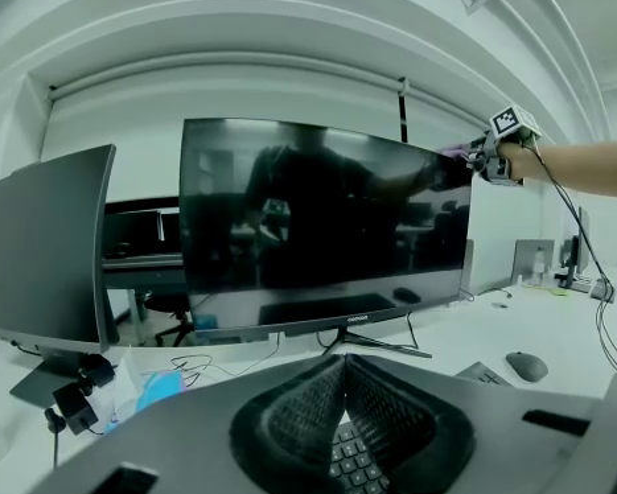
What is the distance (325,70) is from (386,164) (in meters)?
0.719

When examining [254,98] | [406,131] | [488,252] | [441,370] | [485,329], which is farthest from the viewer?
[488,252]

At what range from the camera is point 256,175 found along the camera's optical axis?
12.53 inches

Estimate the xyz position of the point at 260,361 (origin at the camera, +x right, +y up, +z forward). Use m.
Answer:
(-0.120, -0.267, 0.435)

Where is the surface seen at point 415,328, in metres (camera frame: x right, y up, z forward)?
(0.317, -0.248, 0.517)

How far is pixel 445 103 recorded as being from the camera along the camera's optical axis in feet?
2.698

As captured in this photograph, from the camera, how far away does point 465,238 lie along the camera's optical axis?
43.1cm

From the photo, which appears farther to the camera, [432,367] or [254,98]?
[254,98]

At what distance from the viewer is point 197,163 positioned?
0.297 m

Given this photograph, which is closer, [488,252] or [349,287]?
[349,287]

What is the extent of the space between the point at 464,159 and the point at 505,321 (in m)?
0.549

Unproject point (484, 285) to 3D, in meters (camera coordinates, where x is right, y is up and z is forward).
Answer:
(1.149, -0.254, 0.995)

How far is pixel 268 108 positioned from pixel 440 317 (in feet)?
3.280

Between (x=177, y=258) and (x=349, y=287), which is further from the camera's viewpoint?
(x=177, y=258)

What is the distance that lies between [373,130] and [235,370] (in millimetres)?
993

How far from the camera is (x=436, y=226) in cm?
40.4

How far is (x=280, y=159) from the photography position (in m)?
0.321

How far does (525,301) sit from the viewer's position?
1.760 ft

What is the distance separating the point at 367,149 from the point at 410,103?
32.62 inches

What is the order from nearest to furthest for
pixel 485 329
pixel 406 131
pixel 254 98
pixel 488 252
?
pixel 485 329 < pixel 254 98 < pixel 406 131 < pixel 488 252

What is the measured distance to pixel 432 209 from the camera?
396mm

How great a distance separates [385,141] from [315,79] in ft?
2.136

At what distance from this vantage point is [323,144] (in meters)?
0.329
